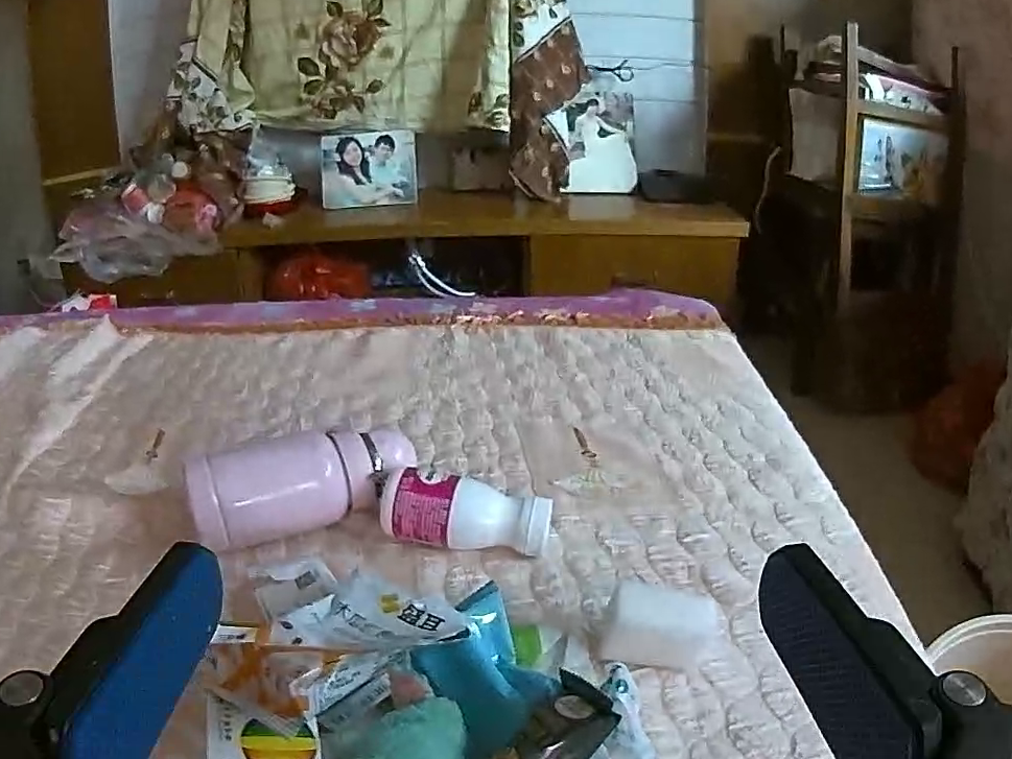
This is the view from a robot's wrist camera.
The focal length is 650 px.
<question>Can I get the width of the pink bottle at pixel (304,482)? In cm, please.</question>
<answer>7 centimeters</answer>
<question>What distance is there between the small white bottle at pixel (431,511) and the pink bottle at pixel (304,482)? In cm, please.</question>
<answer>9 centimeters</answer>
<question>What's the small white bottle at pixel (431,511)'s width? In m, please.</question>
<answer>0.05 meters</answer>
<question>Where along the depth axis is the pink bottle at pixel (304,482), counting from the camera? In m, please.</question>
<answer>0.42 meters</answer>
